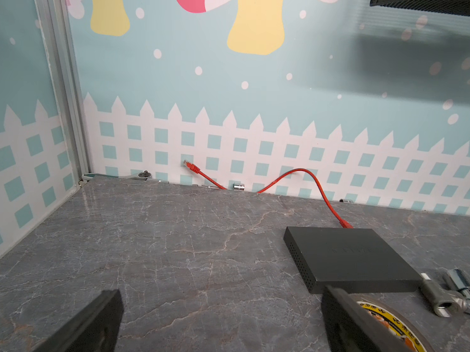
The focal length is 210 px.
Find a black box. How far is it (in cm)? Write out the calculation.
Pixel: (347, 259)
Endpoints: (294, 260), (404, 260)
Apparent span = 404 - 294 = 110 px
Physical span ≈ 16.3 cm
Distance from the camera = focal length * physical span / apparent span = 210 * 16.3 / 110 = 31.1 cm
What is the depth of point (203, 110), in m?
0.451
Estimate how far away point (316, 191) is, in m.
0.534
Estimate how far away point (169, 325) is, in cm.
22.2
